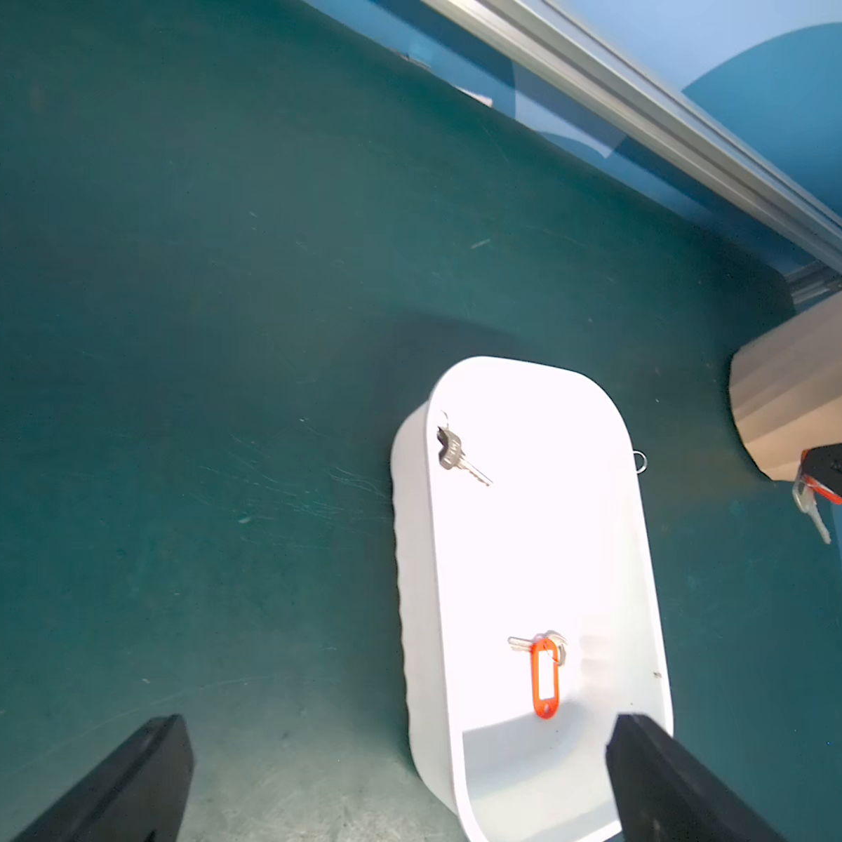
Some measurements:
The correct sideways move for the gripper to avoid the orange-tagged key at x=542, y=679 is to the left.
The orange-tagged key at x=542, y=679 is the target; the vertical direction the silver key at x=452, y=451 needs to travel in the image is down.
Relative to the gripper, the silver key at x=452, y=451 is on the right.
